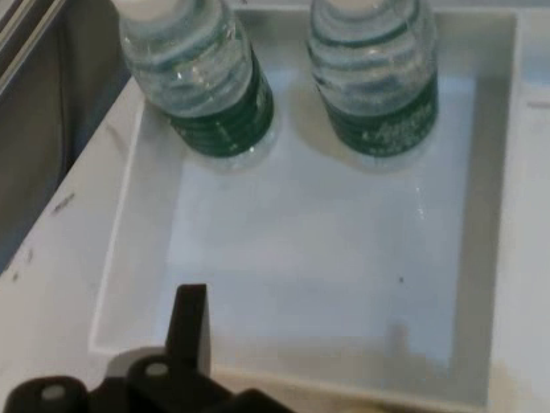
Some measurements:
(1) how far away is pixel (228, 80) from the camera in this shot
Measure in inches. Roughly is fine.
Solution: Somewhere near 15 inches.
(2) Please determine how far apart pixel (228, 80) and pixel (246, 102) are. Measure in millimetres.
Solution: Close to 29 millimetres.
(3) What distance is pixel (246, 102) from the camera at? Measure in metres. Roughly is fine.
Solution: That's 0.42 metres.
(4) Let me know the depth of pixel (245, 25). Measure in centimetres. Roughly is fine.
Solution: That's 45 centimetres.
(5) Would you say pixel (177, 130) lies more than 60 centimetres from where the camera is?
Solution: No
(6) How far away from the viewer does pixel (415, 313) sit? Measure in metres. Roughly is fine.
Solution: Roughly 0.45 metres.
